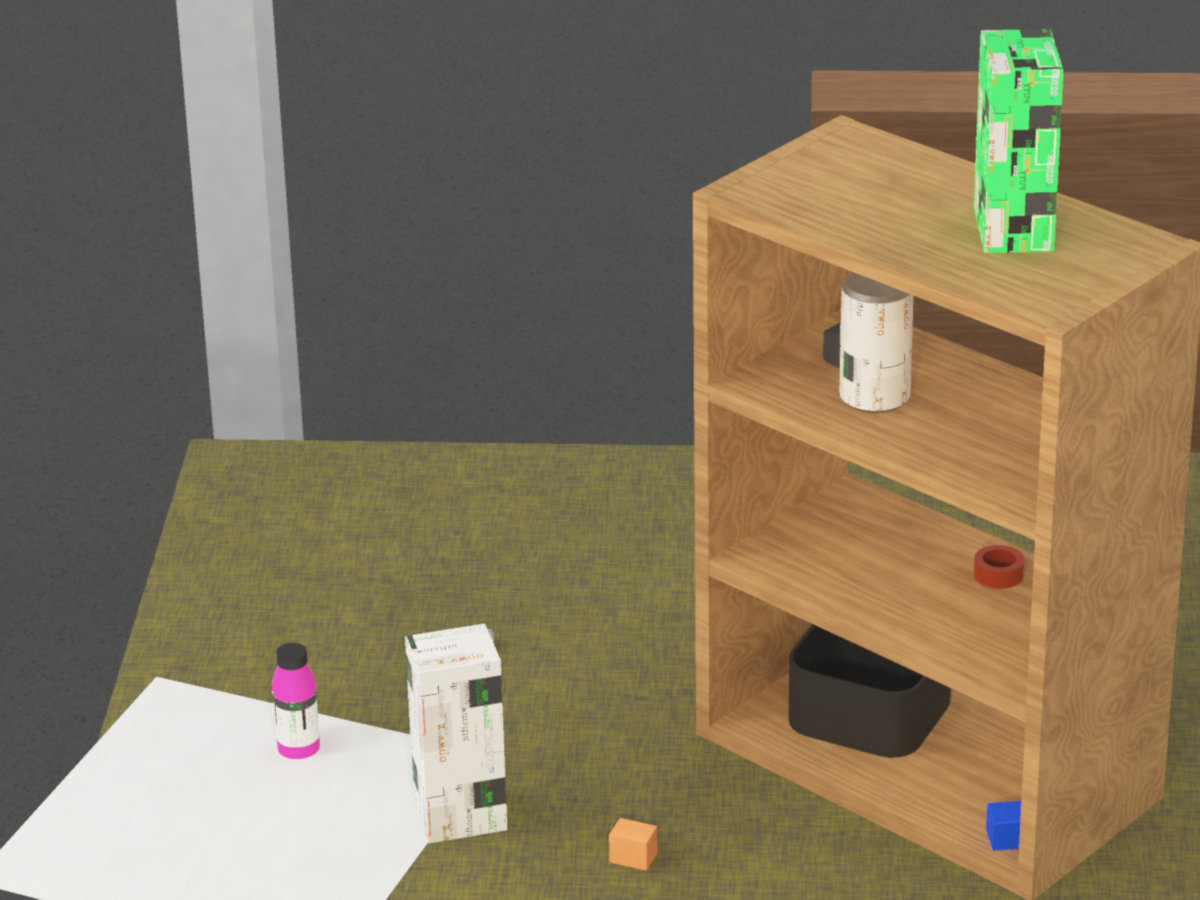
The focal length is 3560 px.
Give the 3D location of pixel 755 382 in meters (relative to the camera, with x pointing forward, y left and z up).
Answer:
(3.349, -0.146, 0.063)

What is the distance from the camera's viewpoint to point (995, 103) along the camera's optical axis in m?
3.07

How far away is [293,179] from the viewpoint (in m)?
6.31

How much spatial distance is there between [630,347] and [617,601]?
2012 mm

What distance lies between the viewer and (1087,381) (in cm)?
307.4

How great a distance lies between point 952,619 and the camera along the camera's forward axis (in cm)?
335.1

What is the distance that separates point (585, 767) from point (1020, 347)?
1.67m

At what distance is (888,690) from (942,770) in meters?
0.14

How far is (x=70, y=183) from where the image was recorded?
20.703 ft

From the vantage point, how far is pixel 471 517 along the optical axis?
12.881 feet

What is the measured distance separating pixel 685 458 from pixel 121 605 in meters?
1.38

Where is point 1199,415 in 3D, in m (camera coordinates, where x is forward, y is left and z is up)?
(5.050, -0.850, 0.049)

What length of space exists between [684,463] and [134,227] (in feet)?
7.74

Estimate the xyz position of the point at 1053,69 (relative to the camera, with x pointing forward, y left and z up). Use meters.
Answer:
(3.055, -0.389, 0.326)

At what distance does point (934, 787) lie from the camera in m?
3.45

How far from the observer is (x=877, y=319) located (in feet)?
10.63

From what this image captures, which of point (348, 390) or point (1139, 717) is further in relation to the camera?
point (348, 390)

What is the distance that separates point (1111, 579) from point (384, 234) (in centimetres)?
304.7

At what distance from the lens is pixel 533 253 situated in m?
6.05

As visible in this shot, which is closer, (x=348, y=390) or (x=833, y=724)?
(x=833, y=724)
